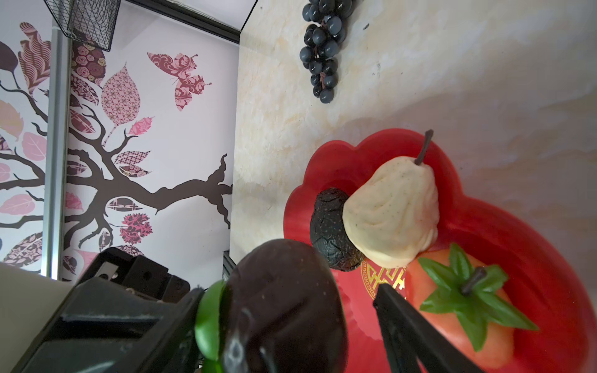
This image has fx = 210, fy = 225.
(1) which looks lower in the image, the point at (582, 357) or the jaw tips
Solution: the point at (582, 357)
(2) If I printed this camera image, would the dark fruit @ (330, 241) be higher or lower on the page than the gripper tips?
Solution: higher
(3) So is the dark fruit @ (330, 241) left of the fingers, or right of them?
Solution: right
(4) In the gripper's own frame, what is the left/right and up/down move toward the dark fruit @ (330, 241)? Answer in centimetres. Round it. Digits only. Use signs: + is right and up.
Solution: (4, -5)
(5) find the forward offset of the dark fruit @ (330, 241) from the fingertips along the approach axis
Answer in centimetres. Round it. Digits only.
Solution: 10
